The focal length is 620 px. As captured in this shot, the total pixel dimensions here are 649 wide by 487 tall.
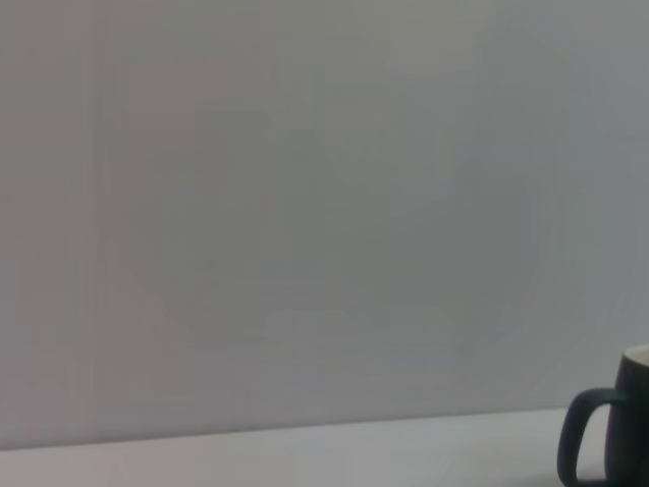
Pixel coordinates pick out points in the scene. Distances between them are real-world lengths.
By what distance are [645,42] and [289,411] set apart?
415 mm

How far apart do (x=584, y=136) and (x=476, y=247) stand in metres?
0.128

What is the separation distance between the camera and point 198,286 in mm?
460

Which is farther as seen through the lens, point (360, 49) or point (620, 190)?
point (620, 190)

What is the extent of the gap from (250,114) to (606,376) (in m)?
0.377

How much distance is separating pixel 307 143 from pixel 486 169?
0.148 m

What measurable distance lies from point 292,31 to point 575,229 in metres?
0.282

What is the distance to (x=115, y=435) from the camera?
18.16 inches

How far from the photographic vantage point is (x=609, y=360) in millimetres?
544

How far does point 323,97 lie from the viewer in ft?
1.515

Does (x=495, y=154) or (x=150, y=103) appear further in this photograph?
(x=495, y=154)

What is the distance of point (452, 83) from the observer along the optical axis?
482 millimetres

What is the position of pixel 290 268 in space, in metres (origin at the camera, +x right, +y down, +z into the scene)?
(-0.026, 0.019, 0.474)

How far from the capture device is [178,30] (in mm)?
433

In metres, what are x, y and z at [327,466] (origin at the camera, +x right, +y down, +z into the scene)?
(0.002, 0.155, 0.432)

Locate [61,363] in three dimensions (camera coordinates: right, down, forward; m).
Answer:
(-0.187, 0.085, 0.443)

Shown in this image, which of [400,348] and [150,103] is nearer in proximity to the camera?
[150,103]

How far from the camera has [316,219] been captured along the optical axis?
474 millimetres

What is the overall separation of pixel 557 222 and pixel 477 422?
0.584 ft

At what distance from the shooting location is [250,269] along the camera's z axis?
0.467 meters

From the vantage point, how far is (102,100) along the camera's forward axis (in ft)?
1.395
